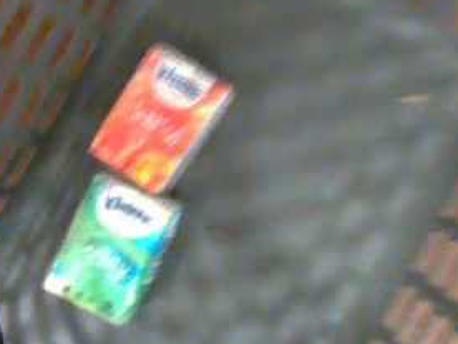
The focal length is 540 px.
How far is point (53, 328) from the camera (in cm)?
33.1
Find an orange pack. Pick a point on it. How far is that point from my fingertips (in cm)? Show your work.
Where the fingertips would meet: pixel (265, 318), depth ~ 9.5 cm
Orange pack: pixel (163, 117), depth ~ 31.2 cm
Forward = object depth - fingertip depth = 31.2 - 9.5 = 21.7 cm
Right of the fingertips ~ -6.1 cm
Down from the fingertips ~ -4.0 cm
Distance = sqrt(forward**2 + right**2 + down**2) = sqrt(21.7**2 + (-6.1)**2 + (-4.0)**2) = 22.9 cm
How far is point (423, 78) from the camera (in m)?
0.332
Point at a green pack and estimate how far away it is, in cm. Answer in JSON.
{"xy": [115, 248], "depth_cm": 30.6}
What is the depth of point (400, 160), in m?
0.332
